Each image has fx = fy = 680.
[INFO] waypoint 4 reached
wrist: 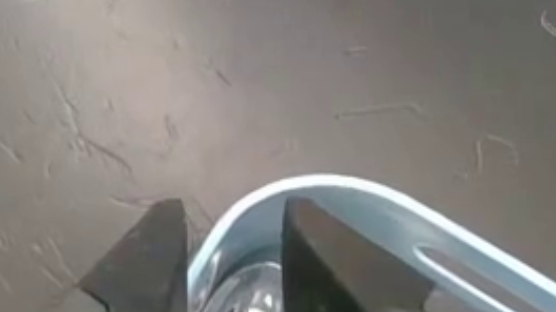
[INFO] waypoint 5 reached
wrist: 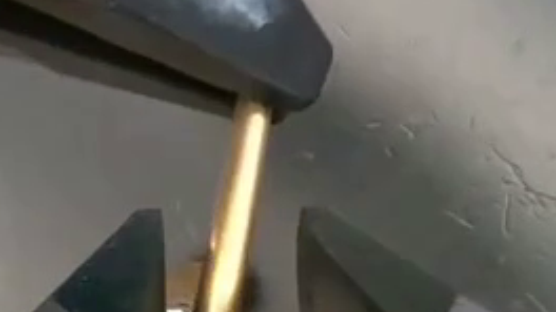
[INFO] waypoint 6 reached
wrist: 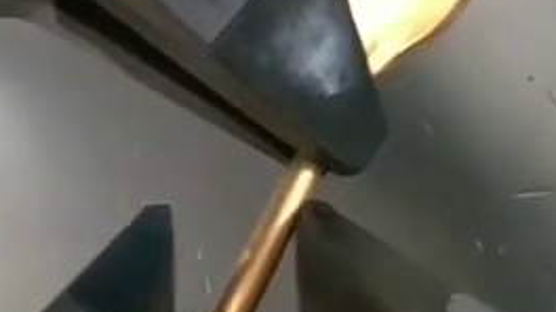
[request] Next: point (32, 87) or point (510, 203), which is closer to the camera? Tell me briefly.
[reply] Looks like point (510, 203).
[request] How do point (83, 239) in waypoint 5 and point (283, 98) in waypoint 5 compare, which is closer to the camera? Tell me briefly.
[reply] Point (283, 98) in waypoint 5 sits closer.
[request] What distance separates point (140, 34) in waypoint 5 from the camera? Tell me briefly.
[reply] 8.7 centimeters or so.
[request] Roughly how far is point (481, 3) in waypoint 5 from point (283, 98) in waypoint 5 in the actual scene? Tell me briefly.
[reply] Around 20.9 centimeters, point to point.
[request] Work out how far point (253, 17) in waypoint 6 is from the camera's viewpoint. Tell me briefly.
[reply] It's about 8.6 centimeters away.
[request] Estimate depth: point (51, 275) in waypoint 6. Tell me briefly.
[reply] Roughly 31.5 centimeters.
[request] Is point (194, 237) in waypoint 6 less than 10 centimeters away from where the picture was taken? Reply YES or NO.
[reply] NO
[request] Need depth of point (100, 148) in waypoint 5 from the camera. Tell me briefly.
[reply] Maybe 32.5 centimeters.
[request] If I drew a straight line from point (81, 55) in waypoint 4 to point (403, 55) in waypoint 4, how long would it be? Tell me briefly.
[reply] I'd say 12.3 centimeters.
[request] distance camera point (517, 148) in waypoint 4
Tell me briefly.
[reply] It's 27.1 centimeters away.
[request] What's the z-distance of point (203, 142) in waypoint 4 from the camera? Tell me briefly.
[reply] 25.2 centimeters.
